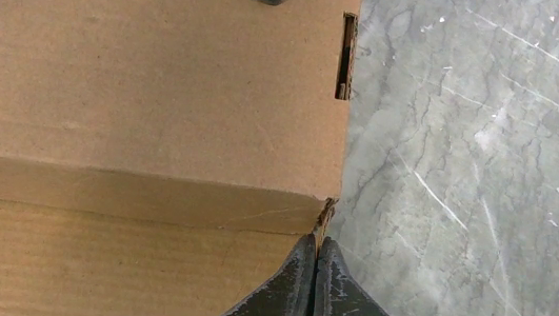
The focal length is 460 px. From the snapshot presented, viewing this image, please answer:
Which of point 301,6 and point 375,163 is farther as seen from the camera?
point 375,163

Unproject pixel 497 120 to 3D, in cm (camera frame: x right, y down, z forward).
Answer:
(9.5, -1.7, 19.0)

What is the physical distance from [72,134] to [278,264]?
3.14 inches

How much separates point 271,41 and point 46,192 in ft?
0.28

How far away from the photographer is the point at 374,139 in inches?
7.33

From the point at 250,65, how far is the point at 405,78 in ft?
0.28

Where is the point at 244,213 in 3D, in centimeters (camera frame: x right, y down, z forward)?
(-1.1, 1.8, 14.9)

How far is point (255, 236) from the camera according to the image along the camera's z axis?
0.17 metres

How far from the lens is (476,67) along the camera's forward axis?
19.8 cm

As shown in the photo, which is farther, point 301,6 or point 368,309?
point 301,6

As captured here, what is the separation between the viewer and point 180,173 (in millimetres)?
128

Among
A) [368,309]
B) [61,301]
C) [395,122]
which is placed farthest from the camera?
[395,122]

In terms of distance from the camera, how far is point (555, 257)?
17.1 cm

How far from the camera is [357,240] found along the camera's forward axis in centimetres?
17.3

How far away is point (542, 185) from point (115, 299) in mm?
174

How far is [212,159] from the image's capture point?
5.07 inches

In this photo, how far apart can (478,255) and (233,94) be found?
114mm

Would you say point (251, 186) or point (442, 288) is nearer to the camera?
point (251, 186)

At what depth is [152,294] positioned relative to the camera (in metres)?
0.17

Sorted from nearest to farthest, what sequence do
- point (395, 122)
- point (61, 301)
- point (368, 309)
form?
point (368, 309) < point (61, 301) < point (395, 122)

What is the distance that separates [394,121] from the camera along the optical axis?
0.620ft

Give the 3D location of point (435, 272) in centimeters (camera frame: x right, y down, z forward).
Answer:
(6.1, 4.5, 16.9)

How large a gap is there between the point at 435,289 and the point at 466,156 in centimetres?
5.8
